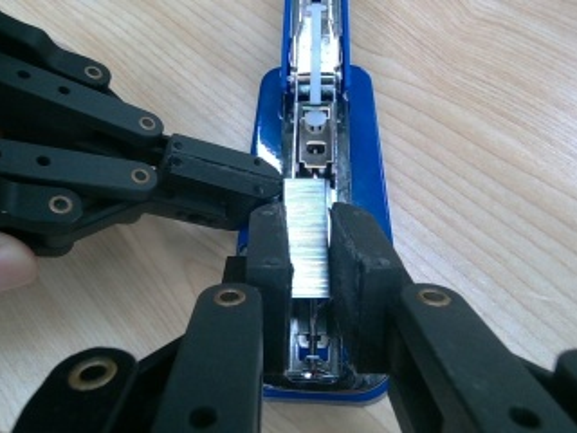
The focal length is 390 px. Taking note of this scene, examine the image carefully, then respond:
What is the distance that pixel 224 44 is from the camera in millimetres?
193

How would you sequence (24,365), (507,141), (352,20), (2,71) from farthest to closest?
(352,20) > (507,141) > (24,365) > (2,71)

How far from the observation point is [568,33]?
0.184 meters

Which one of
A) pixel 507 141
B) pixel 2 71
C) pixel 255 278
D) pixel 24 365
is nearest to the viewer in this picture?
pixel 255 278

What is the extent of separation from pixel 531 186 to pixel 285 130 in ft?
0.327

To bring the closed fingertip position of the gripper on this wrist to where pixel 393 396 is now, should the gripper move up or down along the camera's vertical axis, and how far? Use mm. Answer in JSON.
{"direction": "down", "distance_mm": 28}

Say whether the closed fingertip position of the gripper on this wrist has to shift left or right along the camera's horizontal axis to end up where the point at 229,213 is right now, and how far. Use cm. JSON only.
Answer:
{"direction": "left", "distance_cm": 2.5}

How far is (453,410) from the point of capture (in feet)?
0.167

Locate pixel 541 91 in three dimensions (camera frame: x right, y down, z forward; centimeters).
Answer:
(11.1, -5.5, 17.3)

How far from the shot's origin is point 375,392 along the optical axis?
125 mm

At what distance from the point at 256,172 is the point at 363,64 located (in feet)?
0.303

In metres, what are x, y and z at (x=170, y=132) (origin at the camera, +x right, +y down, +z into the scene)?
(-0.054, -0.038, 0.176)

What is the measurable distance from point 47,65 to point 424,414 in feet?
0.412

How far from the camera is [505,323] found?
0.139 meters

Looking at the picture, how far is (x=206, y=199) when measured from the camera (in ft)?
0.400

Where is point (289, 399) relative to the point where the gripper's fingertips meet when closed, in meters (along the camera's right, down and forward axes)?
(-0.005, 0.054, 0.017)

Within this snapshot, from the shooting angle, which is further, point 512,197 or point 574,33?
point 574,33

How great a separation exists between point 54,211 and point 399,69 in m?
0.155

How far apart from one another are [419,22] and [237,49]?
9.0 cm

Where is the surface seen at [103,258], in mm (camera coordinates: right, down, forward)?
(-75, 17, 155)

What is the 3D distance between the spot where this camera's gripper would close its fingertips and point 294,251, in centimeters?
1.8

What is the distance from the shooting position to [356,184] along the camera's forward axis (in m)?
0.149

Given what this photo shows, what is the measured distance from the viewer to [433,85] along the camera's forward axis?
17.7cm

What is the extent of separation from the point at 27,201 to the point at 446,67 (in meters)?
0.174

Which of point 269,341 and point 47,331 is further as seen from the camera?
point 47,331

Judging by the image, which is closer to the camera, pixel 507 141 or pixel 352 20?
pixel 507 141

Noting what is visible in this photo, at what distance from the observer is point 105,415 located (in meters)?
0.048
